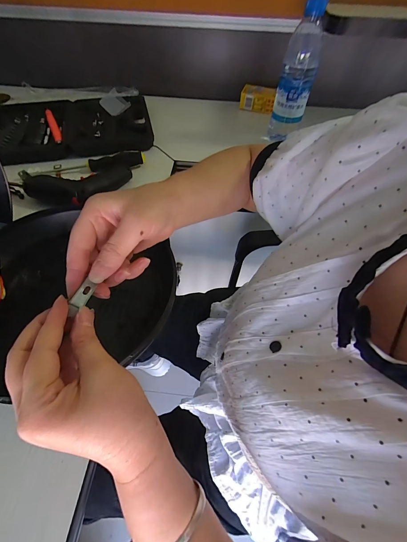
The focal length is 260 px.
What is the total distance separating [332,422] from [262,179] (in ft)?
0.792

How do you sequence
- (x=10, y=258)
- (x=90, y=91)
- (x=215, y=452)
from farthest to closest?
1. (x=90, y=91)
2. (x=215, y=452)
3. (x=10, y=258)

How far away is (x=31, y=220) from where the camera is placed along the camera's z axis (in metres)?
0.357

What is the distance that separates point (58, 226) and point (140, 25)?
0.535m

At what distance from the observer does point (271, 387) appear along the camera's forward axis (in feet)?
0.723

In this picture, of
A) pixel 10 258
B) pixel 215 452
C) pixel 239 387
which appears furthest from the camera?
pixel 215 452

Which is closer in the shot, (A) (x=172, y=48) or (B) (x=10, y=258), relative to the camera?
(B) (x=10, y=258)

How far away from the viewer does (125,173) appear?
0.455m

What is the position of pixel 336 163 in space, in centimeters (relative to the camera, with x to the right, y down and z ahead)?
(11.7, -9.6, 23.0)

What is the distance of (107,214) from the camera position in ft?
0.698

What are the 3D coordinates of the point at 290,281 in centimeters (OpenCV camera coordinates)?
(8.3, 1.0, 25.1)

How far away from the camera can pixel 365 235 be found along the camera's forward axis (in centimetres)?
20.9

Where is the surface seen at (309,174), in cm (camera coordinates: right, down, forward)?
(10.9, -10.0, 26.8)

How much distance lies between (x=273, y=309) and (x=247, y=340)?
0.041 m

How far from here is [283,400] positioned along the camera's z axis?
20.6 centimetres

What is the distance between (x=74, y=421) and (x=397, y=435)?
185 millimetres

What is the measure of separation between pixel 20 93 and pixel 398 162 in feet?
2.865

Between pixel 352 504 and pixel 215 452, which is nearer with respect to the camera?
pixel 352 504

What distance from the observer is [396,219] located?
19.6cm

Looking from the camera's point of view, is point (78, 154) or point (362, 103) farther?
point (362, 103)

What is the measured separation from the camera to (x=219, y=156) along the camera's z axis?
13.80 inches

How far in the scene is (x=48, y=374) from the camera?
159mm

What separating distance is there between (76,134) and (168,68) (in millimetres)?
329
